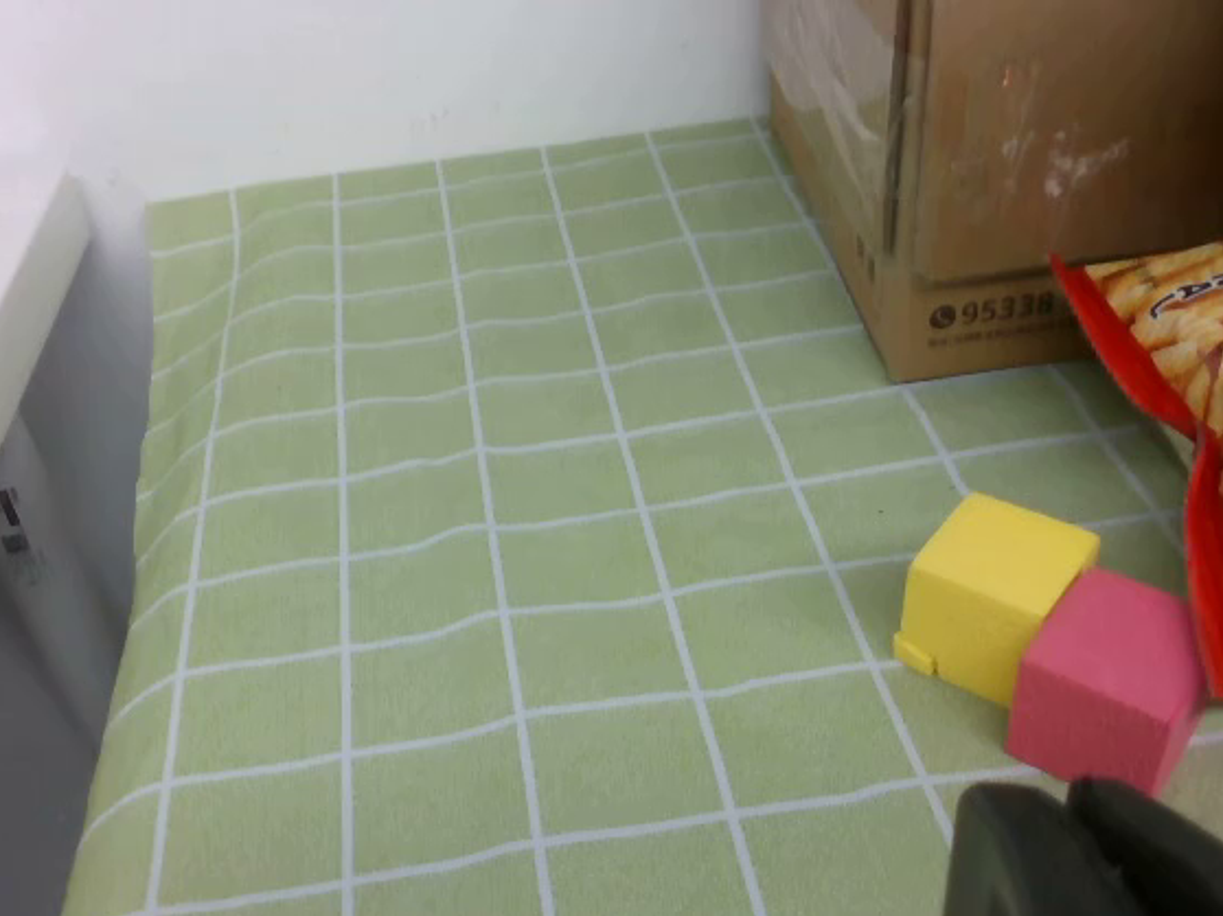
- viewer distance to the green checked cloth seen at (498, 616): 400 millimetres.
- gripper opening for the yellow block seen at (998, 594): 35 millimetres.
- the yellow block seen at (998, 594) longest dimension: 51 millimetres.
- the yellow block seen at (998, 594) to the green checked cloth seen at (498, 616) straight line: 144 millimetres.
